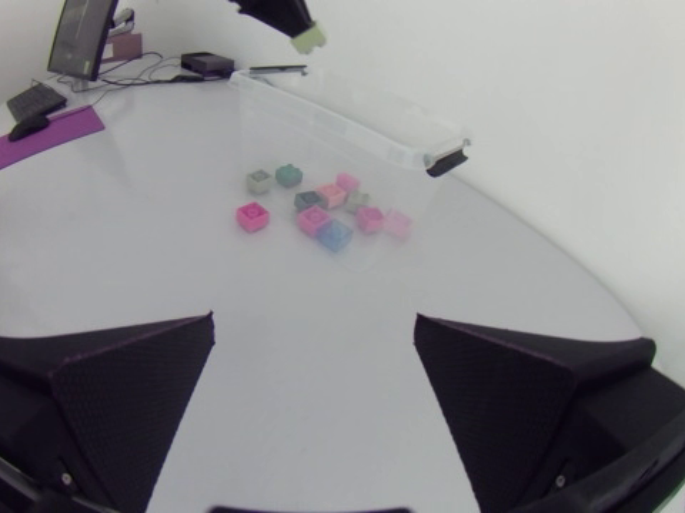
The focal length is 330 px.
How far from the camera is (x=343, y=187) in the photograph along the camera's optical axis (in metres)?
0.336

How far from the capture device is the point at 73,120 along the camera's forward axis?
55.2 cm

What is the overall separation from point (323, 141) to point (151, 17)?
6.541 ft

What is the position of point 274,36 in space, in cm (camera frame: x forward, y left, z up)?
(83.9, 20.3, 69.6)

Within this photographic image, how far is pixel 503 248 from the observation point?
0.512 meters

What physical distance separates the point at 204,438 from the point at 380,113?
449 millimetres

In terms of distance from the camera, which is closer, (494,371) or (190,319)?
(494,371)

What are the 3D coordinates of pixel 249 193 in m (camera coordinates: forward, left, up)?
(0.467, 0.140, 0.095)

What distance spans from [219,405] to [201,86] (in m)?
0.947

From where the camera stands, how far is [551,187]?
1.805 feet

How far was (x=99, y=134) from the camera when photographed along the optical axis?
519 millimetres

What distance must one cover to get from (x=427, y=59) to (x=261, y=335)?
64.7cm

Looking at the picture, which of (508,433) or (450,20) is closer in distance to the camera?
(508,433)

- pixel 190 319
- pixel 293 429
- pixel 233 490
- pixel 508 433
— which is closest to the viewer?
pixel 508 433

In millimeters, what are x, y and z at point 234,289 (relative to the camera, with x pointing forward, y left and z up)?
(334, 115, -37)

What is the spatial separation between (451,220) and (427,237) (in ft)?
0.286

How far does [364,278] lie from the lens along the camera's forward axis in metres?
0.390

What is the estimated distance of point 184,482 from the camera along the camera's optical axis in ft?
0.601

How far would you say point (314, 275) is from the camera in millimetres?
377

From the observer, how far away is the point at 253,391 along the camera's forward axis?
259 mm

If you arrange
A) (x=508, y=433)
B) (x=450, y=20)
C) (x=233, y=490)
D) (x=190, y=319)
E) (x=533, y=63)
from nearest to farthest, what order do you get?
(x=508, y=433) → (x=190, y=319) → (x=233, y=490) → (x=533, y=63) → (x=450, y=20)

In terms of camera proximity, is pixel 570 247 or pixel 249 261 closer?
pixel 249 261

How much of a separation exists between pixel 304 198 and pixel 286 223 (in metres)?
0.059
